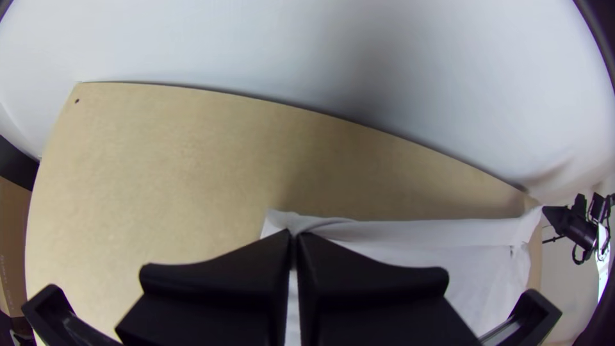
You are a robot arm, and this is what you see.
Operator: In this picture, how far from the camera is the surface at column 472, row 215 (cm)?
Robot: 23.7 centimetres.
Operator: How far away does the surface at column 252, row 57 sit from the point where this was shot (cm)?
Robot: 17.3 centimetres.
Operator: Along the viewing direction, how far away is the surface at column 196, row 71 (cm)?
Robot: 18.3 centimetres.
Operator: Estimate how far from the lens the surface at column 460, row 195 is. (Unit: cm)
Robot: 23.9 centimetres.
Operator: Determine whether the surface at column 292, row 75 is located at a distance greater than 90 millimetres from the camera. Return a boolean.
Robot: True
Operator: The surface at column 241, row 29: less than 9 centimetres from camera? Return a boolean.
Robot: False
